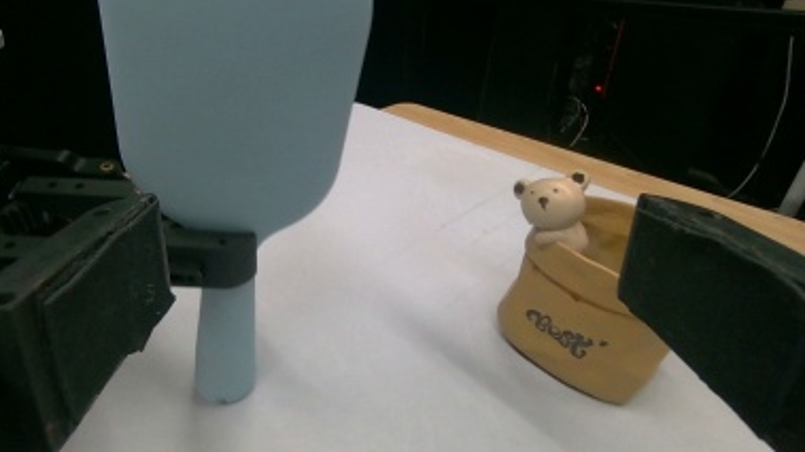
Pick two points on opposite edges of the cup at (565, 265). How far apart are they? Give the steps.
Real span ≈ 11.0 cm
Edges: (545, 179), (597, 397)
Span in the image = √((597 − 545)² + (397 − 179)²) = 224 px
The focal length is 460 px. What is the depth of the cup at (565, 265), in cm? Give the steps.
Depth = focal length × real span ÷ span in the image = 460 × 11.0 ÷ 224 = 22.6 cm
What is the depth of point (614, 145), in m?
1.83
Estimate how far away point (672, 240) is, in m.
0.08
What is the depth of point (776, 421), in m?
0.06
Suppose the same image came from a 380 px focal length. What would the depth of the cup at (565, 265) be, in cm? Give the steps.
Depth = focal length × real span ÷ span in the image = 380 × 11.0 ÷ 224 = 18.7 cm
